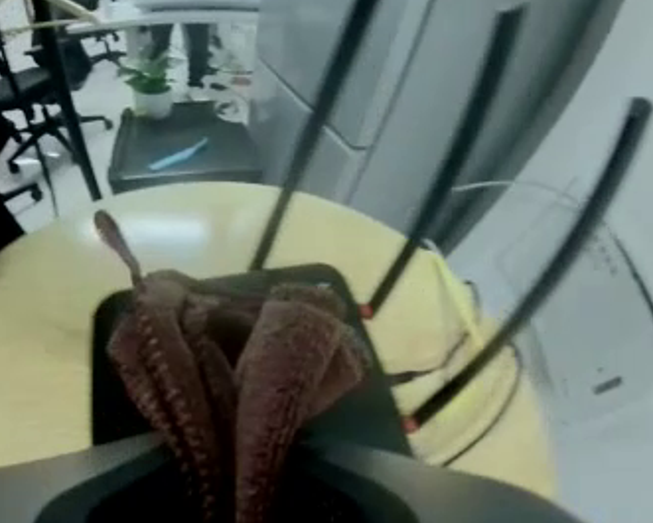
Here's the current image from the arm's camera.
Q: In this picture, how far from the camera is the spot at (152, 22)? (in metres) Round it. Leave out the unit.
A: 0.63
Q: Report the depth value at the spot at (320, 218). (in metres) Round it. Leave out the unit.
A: 0.30
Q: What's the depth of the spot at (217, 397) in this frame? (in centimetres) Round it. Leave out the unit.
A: 8
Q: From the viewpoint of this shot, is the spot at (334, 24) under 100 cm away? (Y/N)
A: Y
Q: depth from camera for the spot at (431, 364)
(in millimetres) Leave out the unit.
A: 234
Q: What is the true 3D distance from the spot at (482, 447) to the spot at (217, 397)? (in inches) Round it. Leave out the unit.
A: 9
